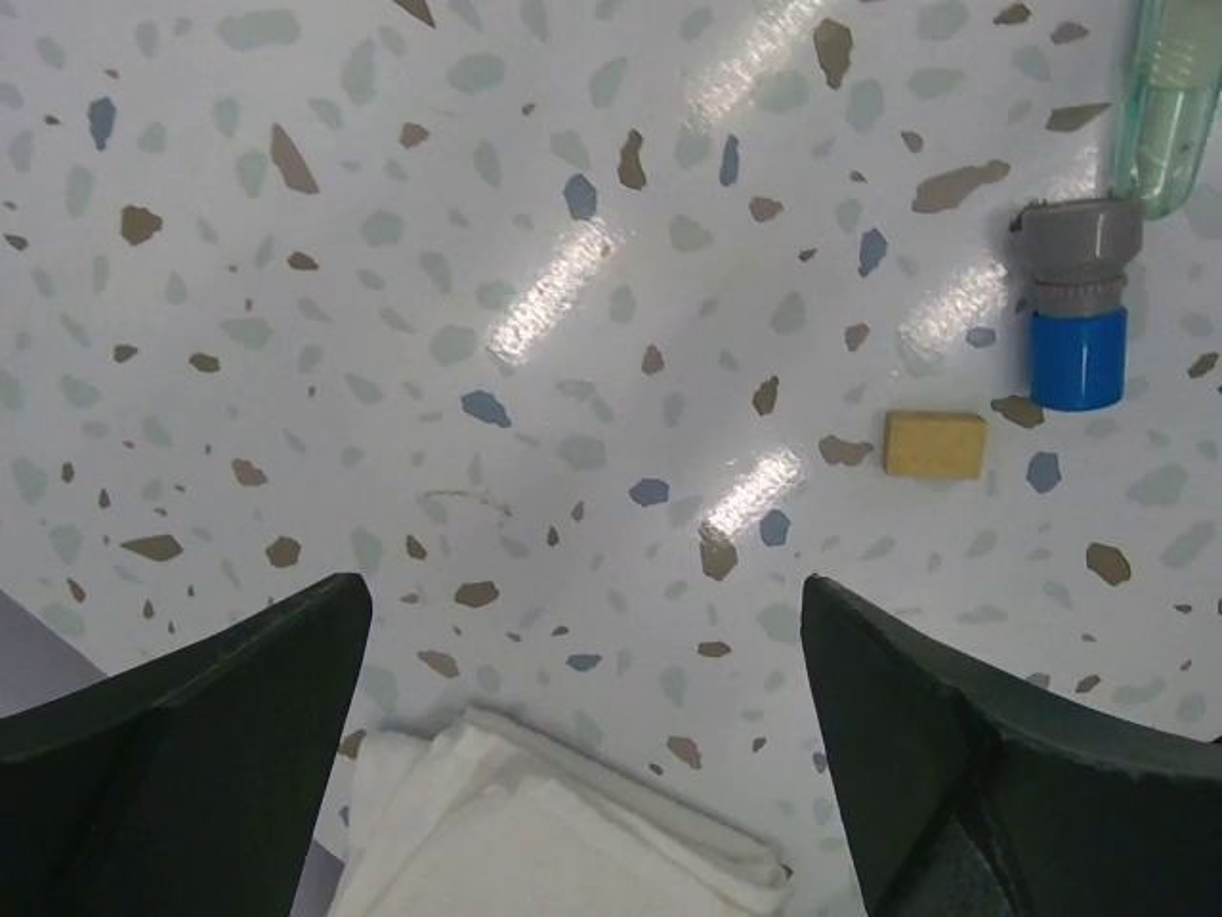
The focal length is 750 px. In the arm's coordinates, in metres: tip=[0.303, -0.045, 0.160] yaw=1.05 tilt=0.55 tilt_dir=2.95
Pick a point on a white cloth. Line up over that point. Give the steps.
White cloth: pixel (485, 820)
Where the gripper would land: (673, 408)
Offset right in the picture ≈ -0.076 m
Offset up in the picture ≈ -0.185 m
Picture right, in the arm's axes = (cos(yaw), sin(yaw)) = (cos(1.05), sin(1.05)) = (0.498, 0.867)
Picture up, in the arm's axes = (-sin(yaw), cos(yaw)) = (-0.867, 0.498)
Move = offset right × picture right + offset up × picture up = -0.076 × (0.498, 0.867) + (-0.185) × (-0.867, 0.498) = (0.123, -0.158) m
Goal = tip + move = (0.303, -0.045) + (0.123, -0.158) = (0.426, -0.203) m
Length of the move = √(0.123² + (-0.158)²) = 0.200 m
Lined up before the move (within 0.02 m)? 0.200 ≥ 0.02, so no
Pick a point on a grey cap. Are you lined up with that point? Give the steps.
Grey cap: pixel (1079, 243)
Where the gripper would land: (673, 408)
Offset right in the picture ≈ 0.123 m
Offset up in the picture ≈ 0.065 m
Picture right, in the arm's axes = (cos(yaw), sin(yaw)) = (cos(1.05), sin(1.05)) = (0.498, 0.867)
Picture up, in the arm's axes = (-sin(yaw), cos(yaw)) = (-0.867, 0.498)
Move = offset right × picture right + offset up × picture up = 0.123 × (0.498, 0.867) + 0.065 × (-0.867, 0.498) = (0.005, 0.139) m
Goal = tip + move = (0.303, -0.045) + (0.005, 0.139) = (0.308, 0.094) m
Length of the move = √(0.005² + 0.139²) = 0.139 m
Lined up (within 0.02 m)? 0.139 ≥ 0.02, so no
